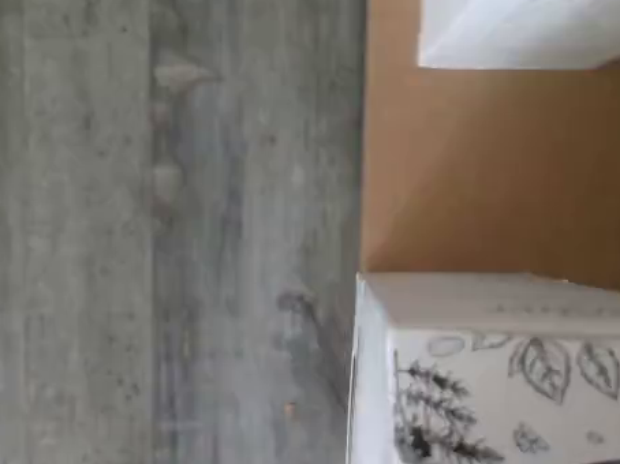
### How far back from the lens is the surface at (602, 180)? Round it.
Roughly 30 cm

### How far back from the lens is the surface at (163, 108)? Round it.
Roughly 38 cm

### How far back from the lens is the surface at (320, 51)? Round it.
Roughly 37 cm

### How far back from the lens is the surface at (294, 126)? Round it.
Roughly 38 cm

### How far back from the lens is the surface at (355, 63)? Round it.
Roughly 38 cm

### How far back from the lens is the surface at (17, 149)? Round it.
Roughly 37 cm

